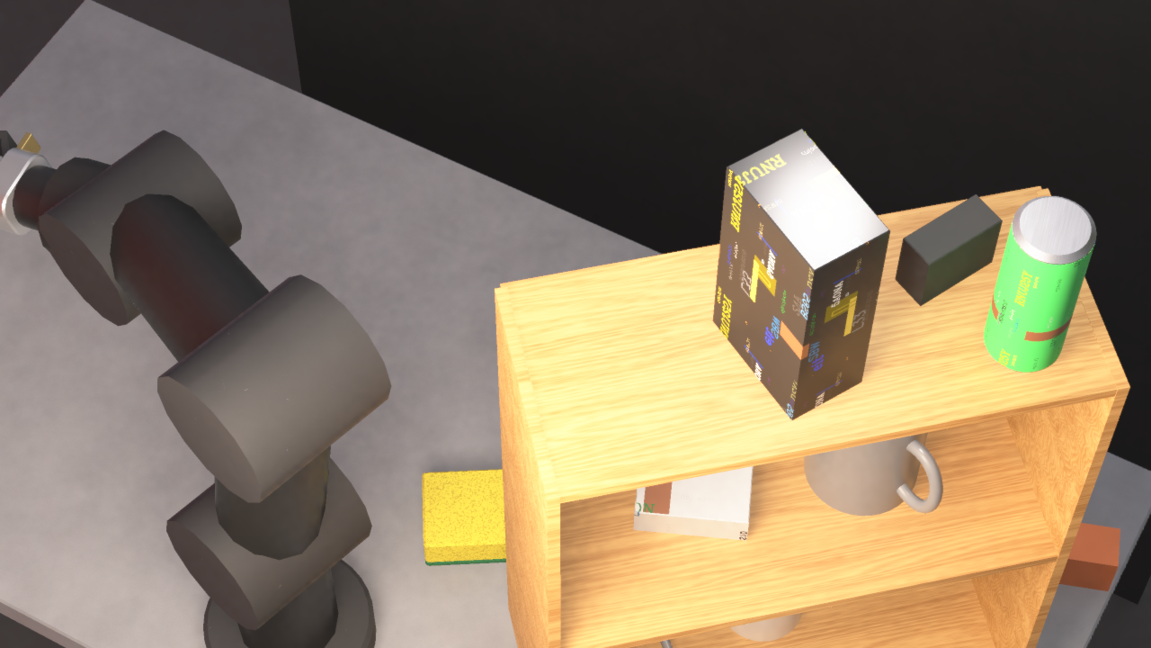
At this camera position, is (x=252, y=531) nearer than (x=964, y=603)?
Yes

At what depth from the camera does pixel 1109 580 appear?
6.723ft

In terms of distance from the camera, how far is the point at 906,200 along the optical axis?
2576 millimetres

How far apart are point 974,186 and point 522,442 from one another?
0.981 m

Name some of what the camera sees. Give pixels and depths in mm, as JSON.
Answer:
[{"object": "can", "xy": [1039, 283], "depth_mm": 1532}]

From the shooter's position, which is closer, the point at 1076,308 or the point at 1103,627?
the point at 1076,308

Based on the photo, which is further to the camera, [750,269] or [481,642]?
[481,642]

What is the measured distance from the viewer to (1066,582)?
2.065 m

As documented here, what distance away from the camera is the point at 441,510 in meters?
2.064

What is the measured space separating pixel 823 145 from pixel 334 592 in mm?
860

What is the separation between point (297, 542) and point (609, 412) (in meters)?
0.328

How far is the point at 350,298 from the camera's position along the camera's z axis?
2.230m

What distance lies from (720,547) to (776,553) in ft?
0.137

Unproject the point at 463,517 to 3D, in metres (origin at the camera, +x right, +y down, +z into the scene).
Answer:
(-0.095, 0.165, 2.061)

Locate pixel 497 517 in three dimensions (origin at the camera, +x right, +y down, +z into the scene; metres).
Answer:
(-0.066, 0.165, 2.061)

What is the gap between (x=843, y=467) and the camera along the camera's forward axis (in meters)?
1.779

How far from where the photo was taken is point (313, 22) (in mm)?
2891

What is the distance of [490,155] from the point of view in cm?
291.7
